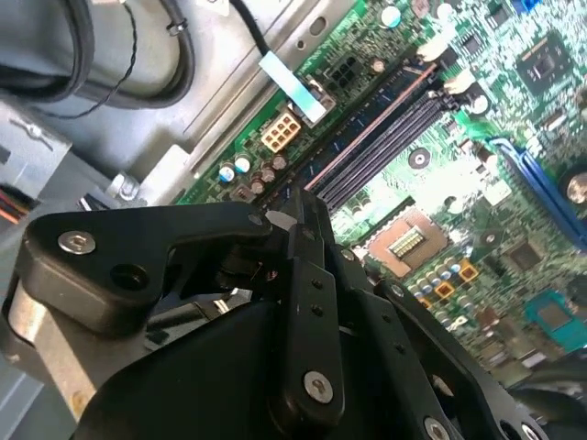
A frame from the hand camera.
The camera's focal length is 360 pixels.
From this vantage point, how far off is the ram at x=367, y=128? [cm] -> 15.2 centimetres
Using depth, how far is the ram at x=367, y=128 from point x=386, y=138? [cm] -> 3.8 centimetres
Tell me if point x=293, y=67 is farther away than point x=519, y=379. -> no
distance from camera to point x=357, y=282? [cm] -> 10.9 centimetres
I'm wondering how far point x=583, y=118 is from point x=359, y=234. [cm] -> 13.3 centimetres
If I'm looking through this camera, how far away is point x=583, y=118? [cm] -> 19.0 centimetres
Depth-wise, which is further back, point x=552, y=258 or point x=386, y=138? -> point x=552, y=258
